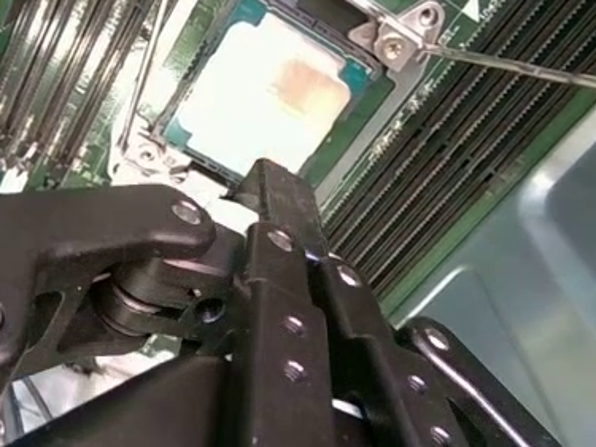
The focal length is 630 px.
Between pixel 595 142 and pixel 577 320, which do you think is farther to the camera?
pixel 595 142

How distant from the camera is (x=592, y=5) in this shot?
0.192 meters

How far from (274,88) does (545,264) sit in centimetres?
9.9

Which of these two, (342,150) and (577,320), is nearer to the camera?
(577,320)

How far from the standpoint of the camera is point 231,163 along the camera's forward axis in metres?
0.206

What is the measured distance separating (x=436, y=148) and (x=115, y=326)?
137 millimetres

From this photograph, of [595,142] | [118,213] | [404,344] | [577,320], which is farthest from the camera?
[595,142]

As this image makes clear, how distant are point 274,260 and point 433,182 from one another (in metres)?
0.121

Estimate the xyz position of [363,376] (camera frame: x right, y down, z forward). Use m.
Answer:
(0.010, 0.024, 0.099)

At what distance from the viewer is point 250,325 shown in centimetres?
8.7

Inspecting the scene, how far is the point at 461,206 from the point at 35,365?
167 mm

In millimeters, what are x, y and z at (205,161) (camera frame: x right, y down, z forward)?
(-31, -21, 209)

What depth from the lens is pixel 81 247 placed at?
88 mm

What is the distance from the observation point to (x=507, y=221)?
0.735 feet

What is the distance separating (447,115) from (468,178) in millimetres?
25

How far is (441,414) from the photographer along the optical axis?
0.092 meters

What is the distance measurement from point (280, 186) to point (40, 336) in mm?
77

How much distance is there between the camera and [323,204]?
0.224 m

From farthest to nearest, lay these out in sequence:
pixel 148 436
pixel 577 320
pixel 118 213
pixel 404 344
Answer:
pixel 577 320
pixel 404 344
pixel 118 213
pixel 148 436

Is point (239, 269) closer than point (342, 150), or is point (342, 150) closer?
point (239, 269)

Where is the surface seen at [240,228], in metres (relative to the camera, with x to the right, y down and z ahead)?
(-0.013, 0.001, 0.139)

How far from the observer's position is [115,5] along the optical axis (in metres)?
0.183

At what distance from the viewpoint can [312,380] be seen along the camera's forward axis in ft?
0.269
